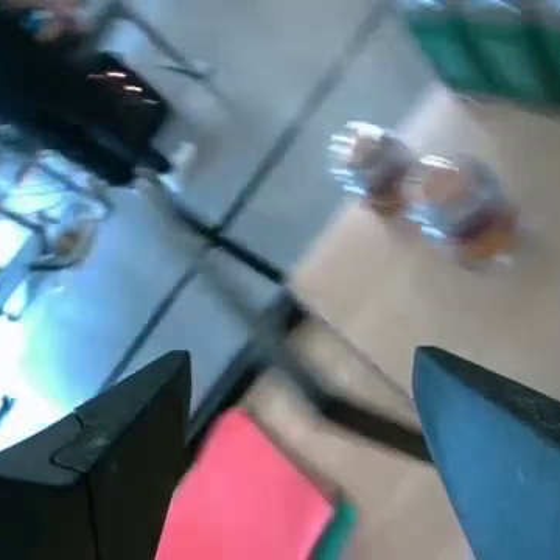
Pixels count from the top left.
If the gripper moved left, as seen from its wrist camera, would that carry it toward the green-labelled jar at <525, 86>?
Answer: No
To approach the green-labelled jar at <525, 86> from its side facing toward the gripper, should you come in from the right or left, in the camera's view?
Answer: Left
